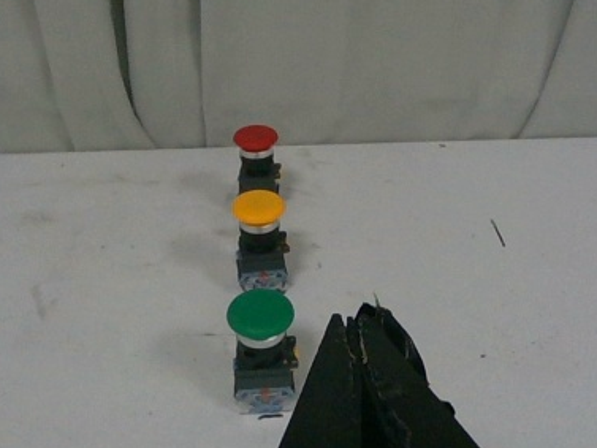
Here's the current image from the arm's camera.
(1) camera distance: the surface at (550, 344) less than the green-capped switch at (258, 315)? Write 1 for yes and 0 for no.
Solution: 0
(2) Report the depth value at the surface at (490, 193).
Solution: 59.0 cm
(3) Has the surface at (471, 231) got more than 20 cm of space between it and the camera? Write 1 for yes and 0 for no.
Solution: 1
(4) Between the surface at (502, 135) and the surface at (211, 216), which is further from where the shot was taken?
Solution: the surface at (502, 135)
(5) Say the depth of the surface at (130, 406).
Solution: 40.0 cm
